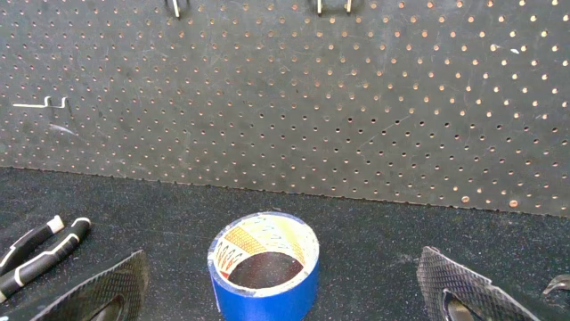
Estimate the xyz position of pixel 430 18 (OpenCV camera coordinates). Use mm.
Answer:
(138, -136, 272)

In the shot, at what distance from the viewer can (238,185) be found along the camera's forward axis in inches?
15.63

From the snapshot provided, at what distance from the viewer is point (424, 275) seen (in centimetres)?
9.6

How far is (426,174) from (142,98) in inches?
14.12

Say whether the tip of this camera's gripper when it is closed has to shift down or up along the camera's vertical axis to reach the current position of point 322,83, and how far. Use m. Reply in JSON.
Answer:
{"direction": "up", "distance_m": 0.118}

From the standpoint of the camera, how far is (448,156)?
32.5 cm

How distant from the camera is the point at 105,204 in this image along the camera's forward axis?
375 millimetres

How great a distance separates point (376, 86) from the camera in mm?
308

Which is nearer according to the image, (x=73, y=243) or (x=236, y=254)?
(x=236, y=254)

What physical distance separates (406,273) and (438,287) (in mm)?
209

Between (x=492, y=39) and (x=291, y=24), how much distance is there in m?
0.191

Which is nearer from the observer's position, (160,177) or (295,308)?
(295,308)

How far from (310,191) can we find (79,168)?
347mm

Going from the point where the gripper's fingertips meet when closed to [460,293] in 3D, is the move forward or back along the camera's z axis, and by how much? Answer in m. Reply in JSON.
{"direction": "back", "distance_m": 0.023}

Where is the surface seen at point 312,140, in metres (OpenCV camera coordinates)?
(0.034, -0.027, 0.349)

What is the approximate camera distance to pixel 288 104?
33.6cm

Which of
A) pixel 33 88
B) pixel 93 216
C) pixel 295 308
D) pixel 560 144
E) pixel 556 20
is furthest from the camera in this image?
pixel 33 88

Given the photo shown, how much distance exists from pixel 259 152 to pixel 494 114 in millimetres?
260

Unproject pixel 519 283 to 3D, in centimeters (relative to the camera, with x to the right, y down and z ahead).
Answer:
(21.1, 10.7, 25.9)

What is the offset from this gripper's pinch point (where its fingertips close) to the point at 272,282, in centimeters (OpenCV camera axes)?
(-1.1, 7.8, 16.8)

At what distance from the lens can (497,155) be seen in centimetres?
31.5

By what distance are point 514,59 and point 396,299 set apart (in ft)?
0.814

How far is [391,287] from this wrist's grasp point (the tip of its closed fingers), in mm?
204

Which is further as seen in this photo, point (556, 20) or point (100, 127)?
point (100, 127)

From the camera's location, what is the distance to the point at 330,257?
292mm

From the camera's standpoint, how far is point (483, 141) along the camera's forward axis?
311 millimetres

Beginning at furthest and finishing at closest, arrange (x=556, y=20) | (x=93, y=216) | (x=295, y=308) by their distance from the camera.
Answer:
(x=93, y=216) → (x=556, y=20) → (x=295, y=308)
